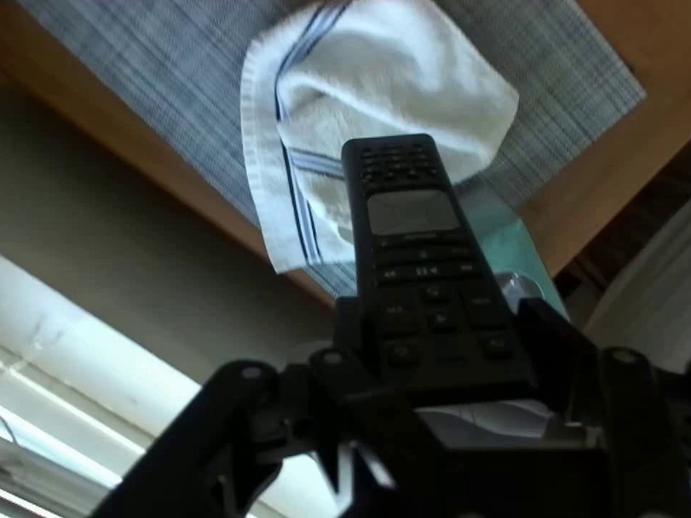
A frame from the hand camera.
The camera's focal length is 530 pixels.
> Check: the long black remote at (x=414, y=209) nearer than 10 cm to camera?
No
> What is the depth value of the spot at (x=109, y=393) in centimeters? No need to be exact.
~46 cm
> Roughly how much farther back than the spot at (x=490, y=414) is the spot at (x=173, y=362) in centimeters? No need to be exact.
~32 cm
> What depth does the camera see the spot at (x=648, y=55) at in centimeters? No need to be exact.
~45 cm
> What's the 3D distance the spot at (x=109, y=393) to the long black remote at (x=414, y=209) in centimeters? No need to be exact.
~37 cm
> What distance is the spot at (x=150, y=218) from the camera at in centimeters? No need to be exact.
~53 cm
